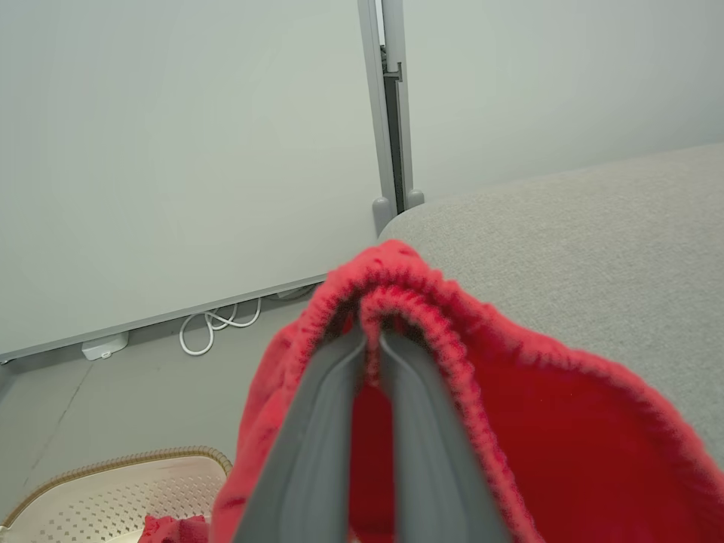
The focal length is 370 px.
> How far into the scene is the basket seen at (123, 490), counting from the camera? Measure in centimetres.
about 49.6 centimetres
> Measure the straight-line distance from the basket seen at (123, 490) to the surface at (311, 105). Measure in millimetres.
about 675 millimetres
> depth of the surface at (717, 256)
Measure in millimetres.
about 305 millimetres
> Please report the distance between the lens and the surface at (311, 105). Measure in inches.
about 27.1 inches
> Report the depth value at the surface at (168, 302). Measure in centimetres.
about 84.7 centimetres
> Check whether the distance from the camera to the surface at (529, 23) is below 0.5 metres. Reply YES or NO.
NO
